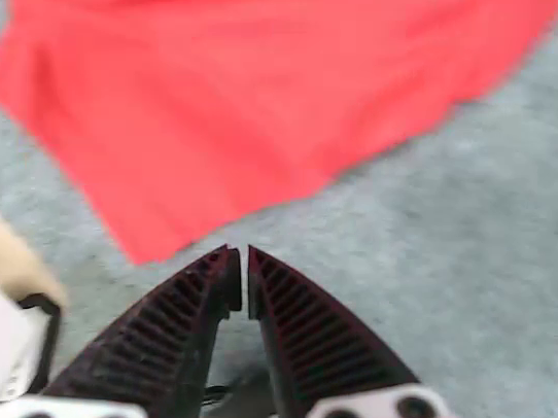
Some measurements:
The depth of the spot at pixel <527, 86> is 20.4 cm.
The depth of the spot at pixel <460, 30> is 19.1 cm.
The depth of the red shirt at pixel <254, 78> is 19.9 cm.
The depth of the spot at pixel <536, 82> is 20.3 cm.
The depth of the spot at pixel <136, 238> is 23.5 cm.
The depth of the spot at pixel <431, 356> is 27.6 cm.
